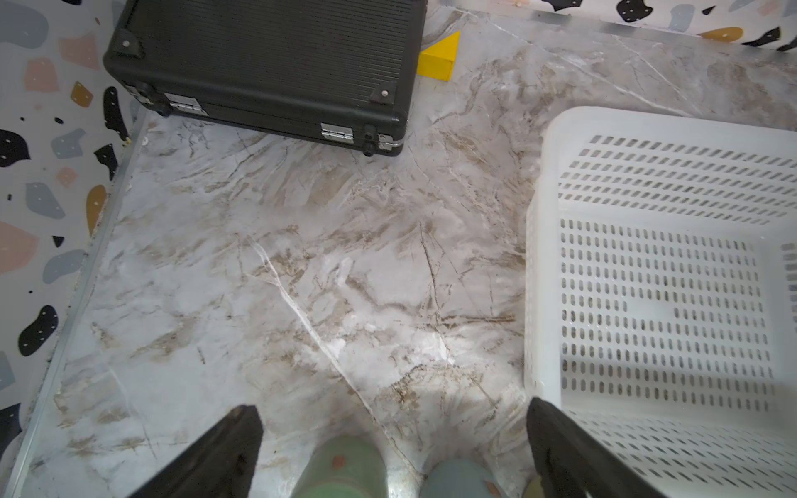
Question: You're trying to reach the black case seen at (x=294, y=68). Move left or right?
A: right
B: left
Answer: B

Question: Side of the white perforated basket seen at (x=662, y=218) with respect to the end effector: left or right?
A: right
B: left
Answer: A

Question: Is the fingertip distance to the yellow triangular block shorter than 28 cm?
A: Yes
B: No
Answer: B

